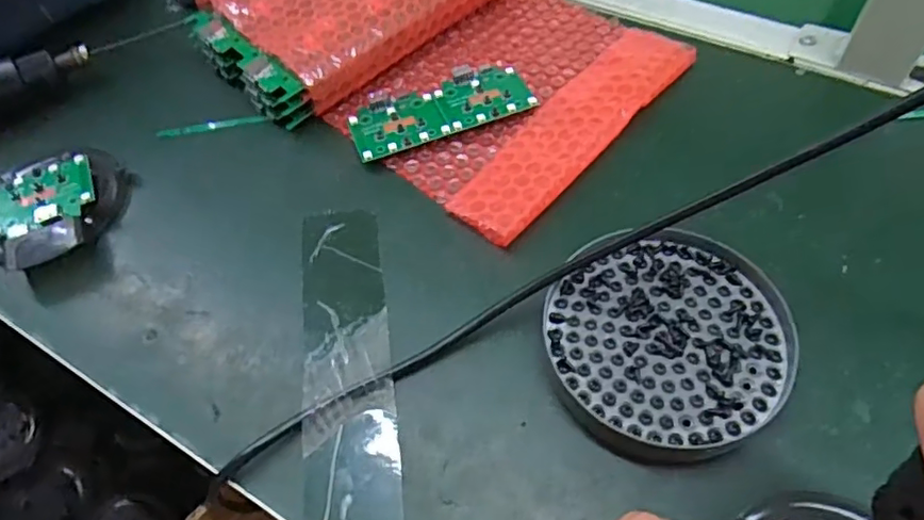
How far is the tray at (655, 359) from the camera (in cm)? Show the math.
Edge pixels: (543, 342), (798, 342)
Physical size ≈ 12.5 cm
Size in pixels = 798 - 543 = 255 px
Focal length ≈ 620 px
Depth = focal length * physical size / size in pixels = 620 * 12.5 / 255 = 30.4 cm
